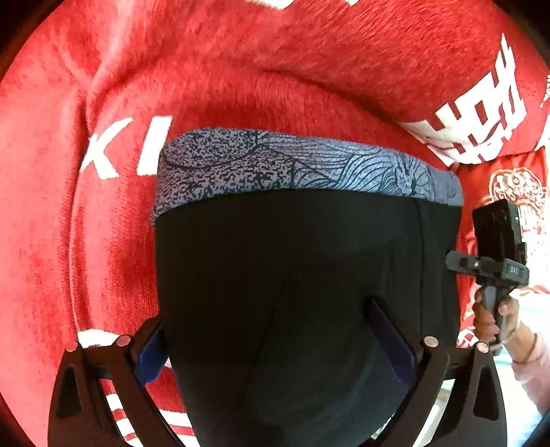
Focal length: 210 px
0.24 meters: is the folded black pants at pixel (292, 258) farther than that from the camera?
no

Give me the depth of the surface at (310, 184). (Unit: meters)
0.108 meters

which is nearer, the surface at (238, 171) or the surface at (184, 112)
the surface at (238, 171)

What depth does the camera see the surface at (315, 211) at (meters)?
0.111 meters

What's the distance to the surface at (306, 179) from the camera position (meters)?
0.107 meters

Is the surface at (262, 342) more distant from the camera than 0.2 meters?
no

